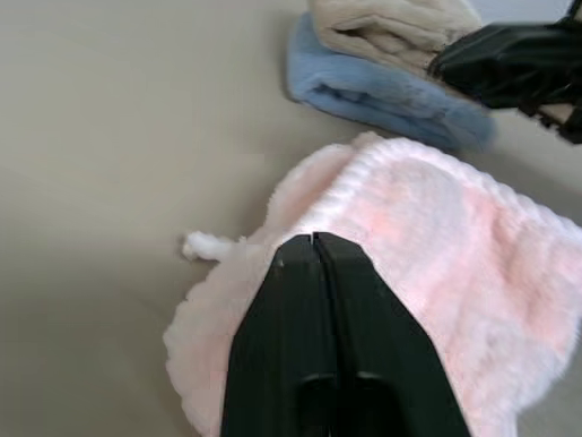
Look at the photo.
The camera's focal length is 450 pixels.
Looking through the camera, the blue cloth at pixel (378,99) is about 0.308 meters away.
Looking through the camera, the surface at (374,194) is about 0.147 meters away.
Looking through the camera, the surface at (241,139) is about 0.256 meters away.
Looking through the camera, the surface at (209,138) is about 0.245 meters away.
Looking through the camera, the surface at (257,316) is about 0.069 meters away.
